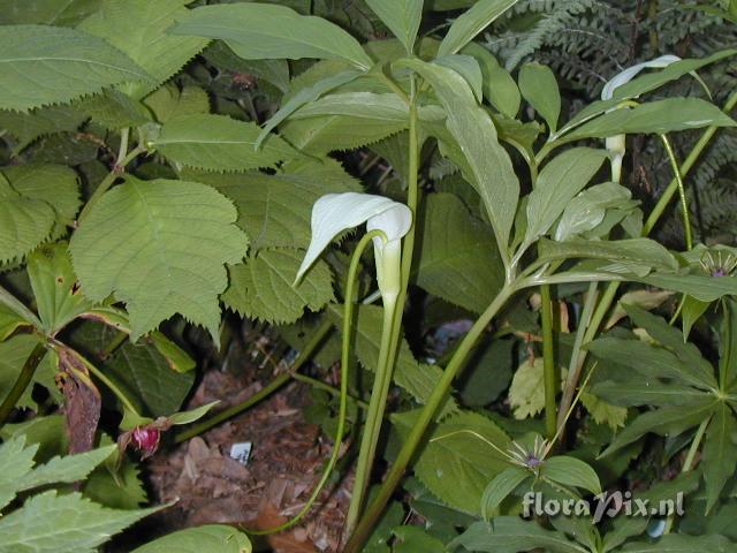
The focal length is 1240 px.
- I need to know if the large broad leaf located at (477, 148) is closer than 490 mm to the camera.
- No.
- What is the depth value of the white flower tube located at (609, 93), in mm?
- Estimated at 1082 mm.
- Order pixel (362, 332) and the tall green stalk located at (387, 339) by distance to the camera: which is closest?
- The closer one is the tall green stalk located at (387, 339).
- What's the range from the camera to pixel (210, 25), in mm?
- Its depth is about 971 mm.
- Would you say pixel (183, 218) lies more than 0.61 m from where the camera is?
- Yes.
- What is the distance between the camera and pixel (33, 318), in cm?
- Estimated at 104.2 cm.
